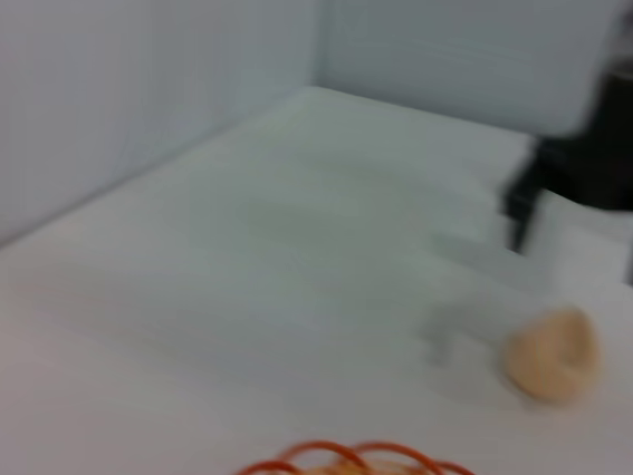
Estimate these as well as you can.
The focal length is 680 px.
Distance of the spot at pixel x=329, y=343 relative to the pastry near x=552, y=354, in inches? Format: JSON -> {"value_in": 5.6}
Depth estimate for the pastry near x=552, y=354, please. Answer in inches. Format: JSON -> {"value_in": 17.2}
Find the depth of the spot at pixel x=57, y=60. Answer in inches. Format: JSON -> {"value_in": 19.8}
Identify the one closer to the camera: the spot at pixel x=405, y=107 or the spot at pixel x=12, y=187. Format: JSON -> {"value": "spot at pixel x=12, y=187"}
